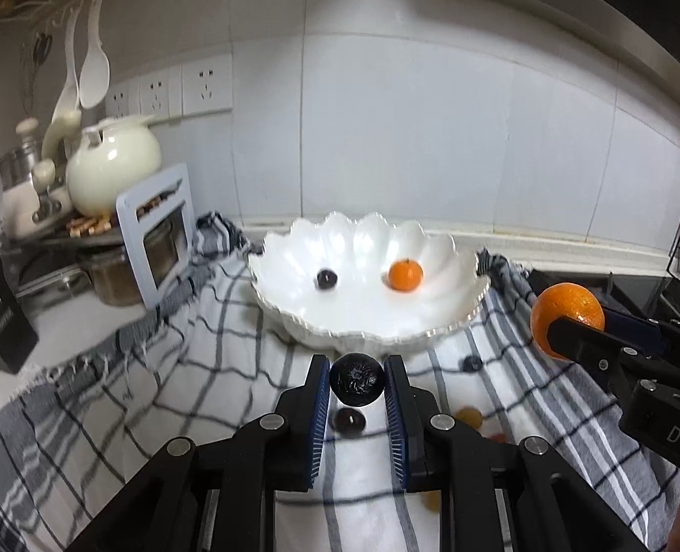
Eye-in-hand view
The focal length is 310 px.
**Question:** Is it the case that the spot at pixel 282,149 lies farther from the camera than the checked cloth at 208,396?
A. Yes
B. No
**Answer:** A

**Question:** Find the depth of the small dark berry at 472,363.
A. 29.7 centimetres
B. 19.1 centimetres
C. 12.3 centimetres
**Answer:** A

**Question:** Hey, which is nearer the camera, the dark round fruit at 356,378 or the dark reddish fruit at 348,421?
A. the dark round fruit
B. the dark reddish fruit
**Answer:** A

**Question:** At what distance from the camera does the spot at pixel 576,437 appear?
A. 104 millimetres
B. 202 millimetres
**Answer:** B

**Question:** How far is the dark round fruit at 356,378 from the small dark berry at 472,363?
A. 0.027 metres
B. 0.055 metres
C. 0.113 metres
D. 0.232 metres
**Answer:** D

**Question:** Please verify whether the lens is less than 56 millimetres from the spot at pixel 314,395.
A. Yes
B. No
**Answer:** B

